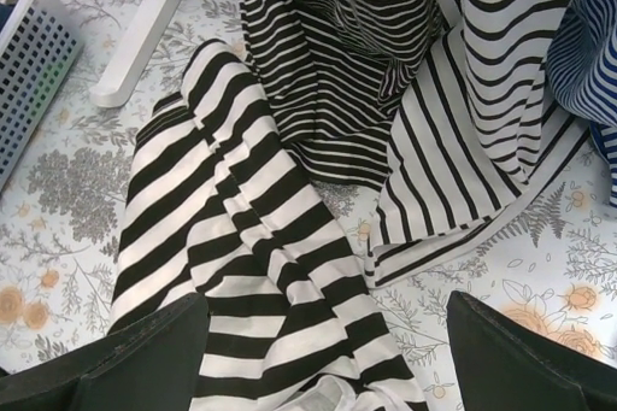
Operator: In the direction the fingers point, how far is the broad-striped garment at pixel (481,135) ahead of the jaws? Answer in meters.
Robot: The forward offset of the broad-striped garment at pixel (481,135) from the gripper's fingertips along the tool axis is 0.171 m.
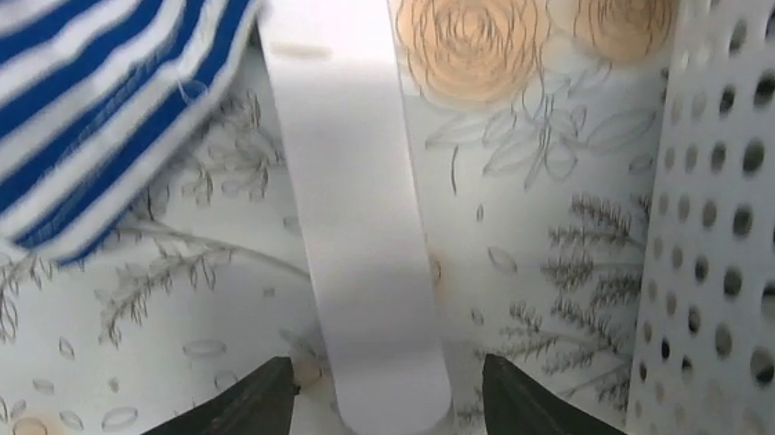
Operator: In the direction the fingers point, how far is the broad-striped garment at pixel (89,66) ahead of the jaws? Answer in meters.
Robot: The forward offset of the broad-striped garment at pixel (89,66) from the gripper's fingertips along the tool axis is 0.026 m.
